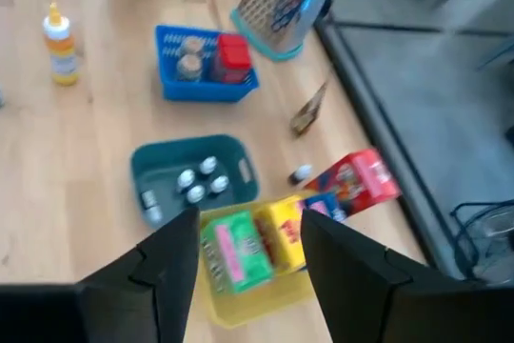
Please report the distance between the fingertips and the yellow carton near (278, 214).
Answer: 21.5 centimeters
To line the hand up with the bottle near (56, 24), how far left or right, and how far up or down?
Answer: left: 21.1 centimeters, up: 8.9 centimeters
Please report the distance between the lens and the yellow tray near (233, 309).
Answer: 37.9 centimeters
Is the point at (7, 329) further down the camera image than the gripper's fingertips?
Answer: yes
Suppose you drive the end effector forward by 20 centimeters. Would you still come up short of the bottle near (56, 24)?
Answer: yes
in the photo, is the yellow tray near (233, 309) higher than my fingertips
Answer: no
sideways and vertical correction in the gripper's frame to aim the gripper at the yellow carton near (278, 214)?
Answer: right: 4.4 centimeters, down: 9.9 centimeters
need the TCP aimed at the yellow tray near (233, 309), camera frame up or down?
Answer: down
